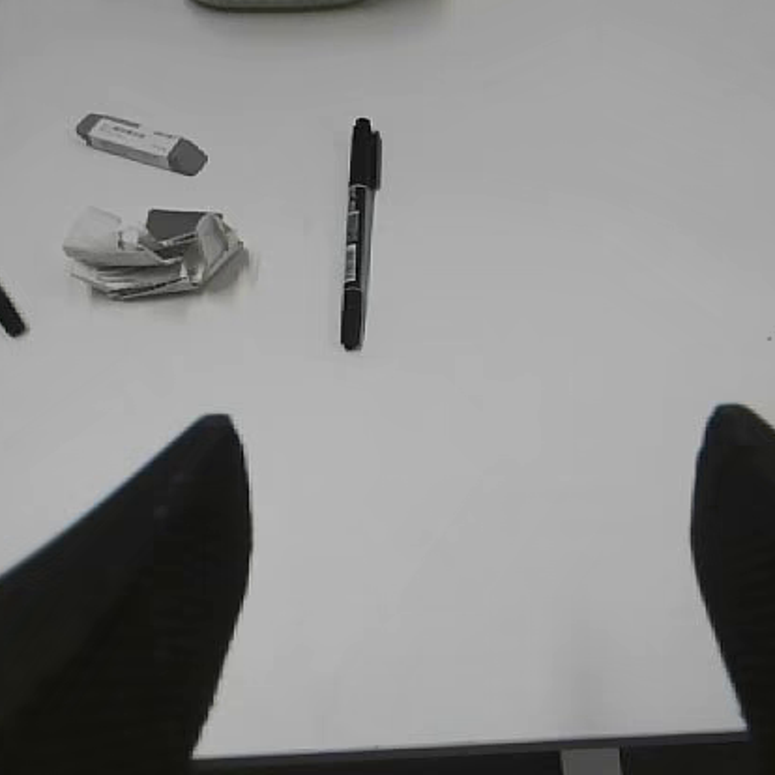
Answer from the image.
The lateral shift required before the jaws line up with the eraser is 17.0 cm left.
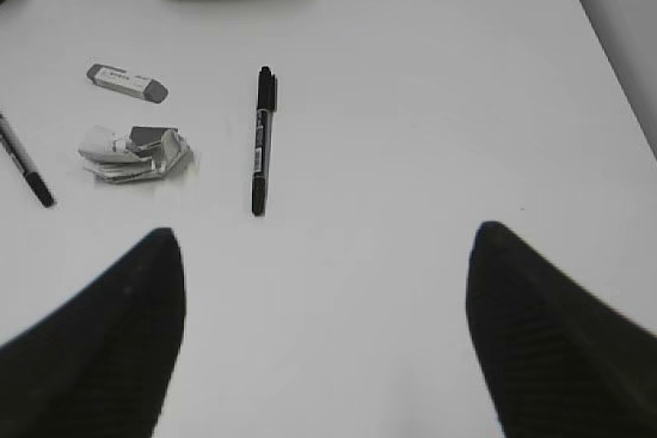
The lateral shift required before the jaws line up with the eraser at 111,78 is 16.6 cm left.
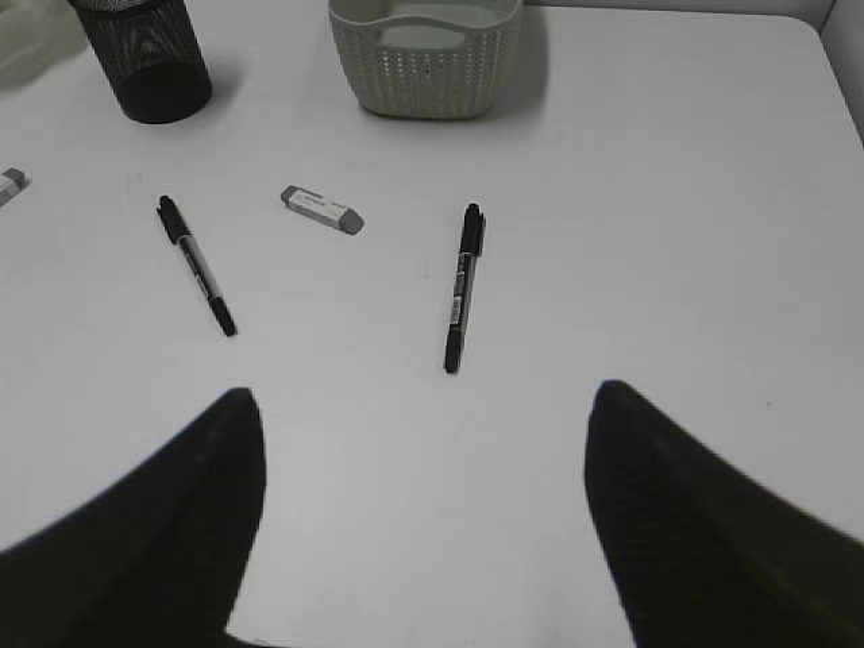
The lateral shift required before the jaws line up with the eraser at 301,201 is 8.5 cm left.
